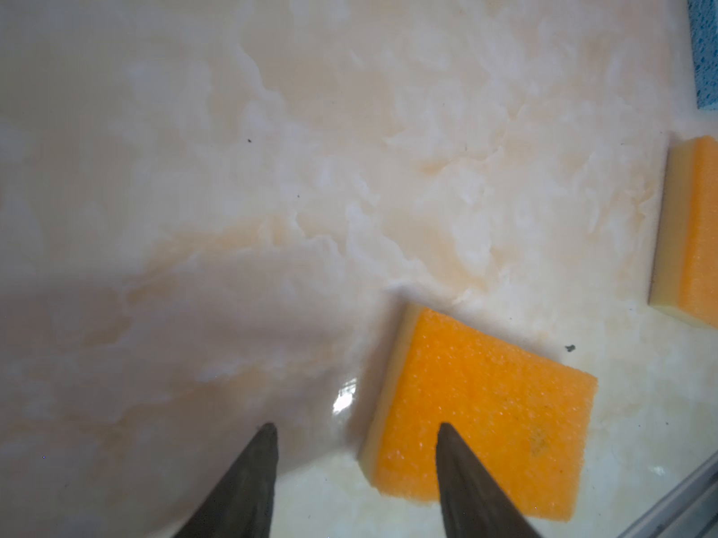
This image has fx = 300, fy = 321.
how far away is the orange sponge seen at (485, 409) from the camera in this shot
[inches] roughly 5.2 inches
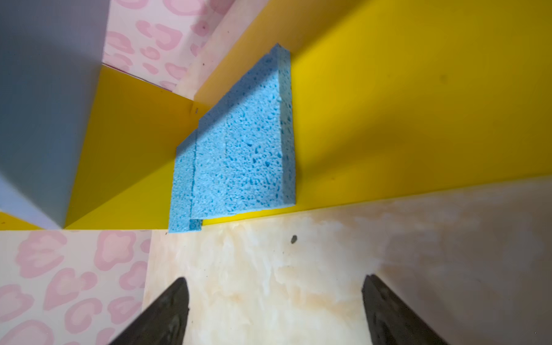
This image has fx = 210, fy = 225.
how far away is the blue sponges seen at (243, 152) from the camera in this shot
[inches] roughly 6.9 inches
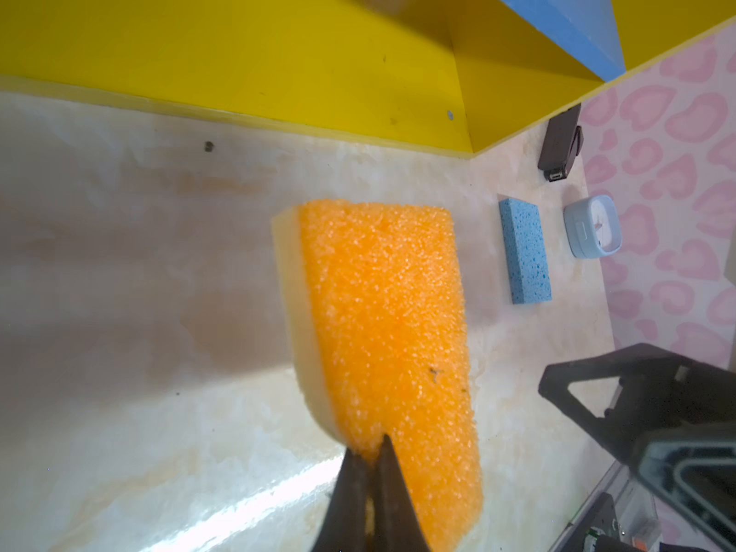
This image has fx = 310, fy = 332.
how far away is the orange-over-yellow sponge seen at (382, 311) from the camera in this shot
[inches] roughly 3.6 inches
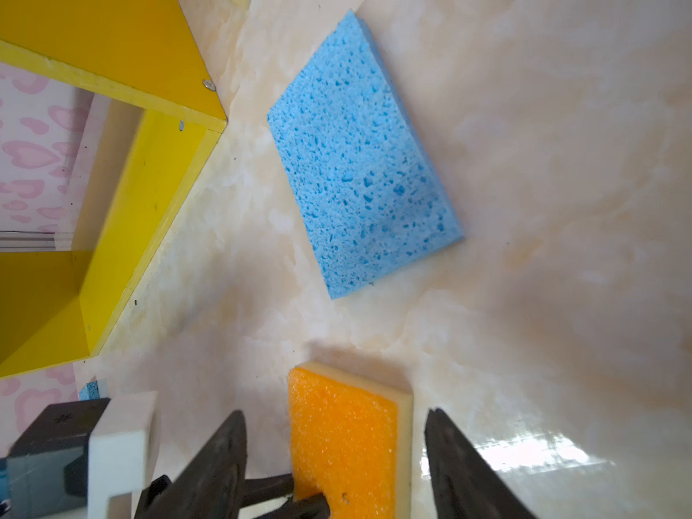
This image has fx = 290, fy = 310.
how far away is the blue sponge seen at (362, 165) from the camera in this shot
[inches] roughly 5.6 inches
